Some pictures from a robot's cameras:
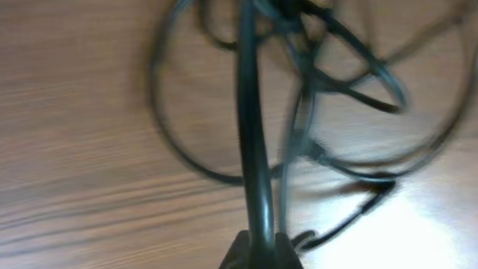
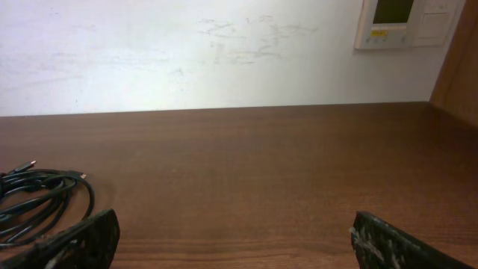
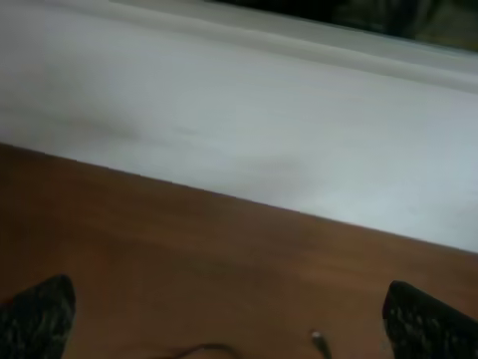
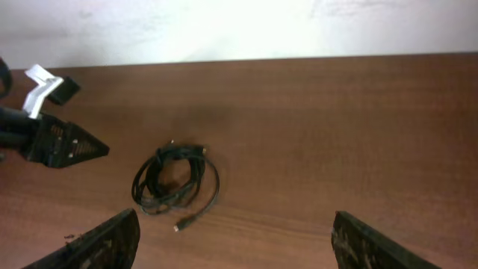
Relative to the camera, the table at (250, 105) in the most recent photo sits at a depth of 57.8 centimeters.
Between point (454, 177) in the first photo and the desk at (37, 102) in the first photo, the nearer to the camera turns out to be the desk at (37, 102) in the first photo.
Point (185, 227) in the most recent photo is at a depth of 47.1 centimeters.
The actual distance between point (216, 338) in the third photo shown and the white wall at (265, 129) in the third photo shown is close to 36.8 centimeters.
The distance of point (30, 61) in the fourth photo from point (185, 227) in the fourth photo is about 82.5 centimeters.
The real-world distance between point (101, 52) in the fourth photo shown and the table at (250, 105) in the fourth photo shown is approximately 49.2 centimeters.
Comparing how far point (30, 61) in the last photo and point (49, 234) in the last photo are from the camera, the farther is point (30, 61) in the last photo.
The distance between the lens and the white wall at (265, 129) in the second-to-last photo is 56.7 centimeters.
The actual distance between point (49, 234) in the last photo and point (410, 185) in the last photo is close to 73.8 centimeters.
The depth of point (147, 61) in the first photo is 22.1 centimeters.
